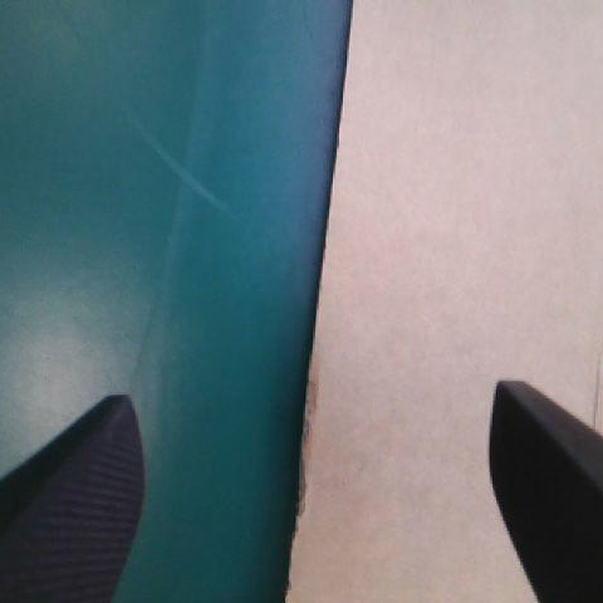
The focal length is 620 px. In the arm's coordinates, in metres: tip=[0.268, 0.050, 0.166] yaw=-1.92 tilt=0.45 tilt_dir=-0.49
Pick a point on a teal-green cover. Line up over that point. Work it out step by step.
Teal-green cover: at (62, 190)
Where the gripper would land: (295, 385)
Error right in the picture: about -0.079 m
Error up in the picture: about 0.070 m
Picture right, in the arm's axes = (cos(yaw), sin(yaw)) = (cos(-1.92), sin(-1.92)) = (-0.342, -0.940)
Picture up, in the arm's axes = (-sin(yaw), cos(yaw)) = (0.940, -0.342)
Move = error right * picture right + error up * picture up = -0.079 * (-0.342, -0.940) + 0.070 * (0.940, -0.342) = (0.093, 0.050) m
New position = tip + move = (0.268, 0.050) + (0.093, 0.050) = (0.361, 0.100) m
Length of the move = sqrt(0.093^2 + 0.050^2) = 0.106 m
Lined up before moving (within 0.02 m)? 0.106 >= 0.02, so no
